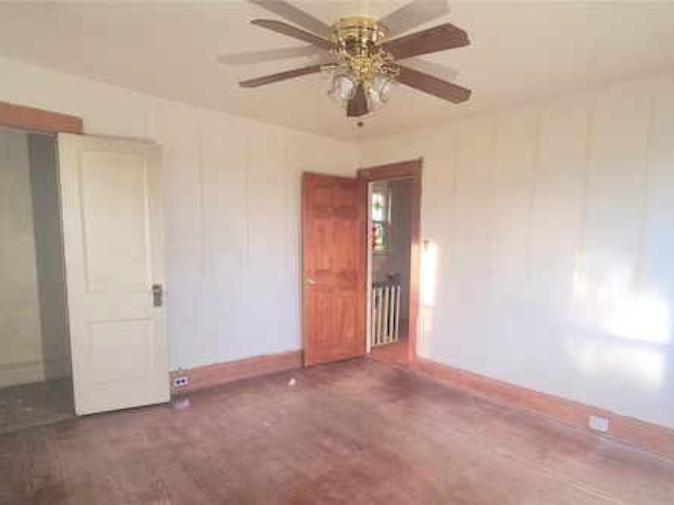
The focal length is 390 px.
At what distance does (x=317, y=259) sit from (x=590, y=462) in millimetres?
3072

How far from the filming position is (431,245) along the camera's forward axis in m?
3.95

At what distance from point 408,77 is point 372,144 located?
8.61 feet

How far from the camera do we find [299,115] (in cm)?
377

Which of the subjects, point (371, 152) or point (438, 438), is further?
point (371, 152)

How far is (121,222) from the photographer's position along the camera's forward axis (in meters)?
3.33

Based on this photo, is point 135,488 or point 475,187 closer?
point 135,488

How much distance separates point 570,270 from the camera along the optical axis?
113 inches

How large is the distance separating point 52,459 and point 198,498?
1119 millimetres

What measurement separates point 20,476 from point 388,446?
2204mm

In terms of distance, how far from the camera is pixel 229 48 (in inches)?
97.7

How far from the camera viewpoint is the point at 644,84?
95.5 inches

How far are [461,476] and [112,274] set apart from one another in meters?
2.94

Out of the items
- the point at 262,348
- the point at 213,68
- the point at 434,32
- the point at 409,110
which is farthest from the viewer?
the point at 262,348

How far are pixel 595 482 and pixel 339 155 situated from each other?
389 cm

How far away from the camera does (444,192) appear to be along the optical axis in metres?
3.80

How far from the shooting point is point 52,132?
126 inches

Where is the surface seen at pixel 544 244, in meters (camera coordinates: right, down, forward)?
(1.72, -0.07, 3.03)

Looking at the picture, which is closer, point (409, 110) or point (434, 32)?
point (434, 32)

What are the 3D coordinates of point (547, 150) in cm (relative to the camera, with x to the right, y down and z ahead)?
(172, -83, 298)

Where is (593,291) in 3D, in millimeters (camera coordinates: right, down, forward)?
(1960, 296, 2743)

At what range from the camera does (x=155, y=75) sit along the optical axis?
10.1ft

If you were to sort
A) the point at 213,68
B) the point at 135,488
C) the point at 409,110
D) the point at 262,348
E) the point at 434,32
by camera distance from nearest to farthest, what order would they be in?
1. the point at 434,32
2. the point at 135,488
3. the point at 213,68
4. the point at 409,110
5. the point at 262,348
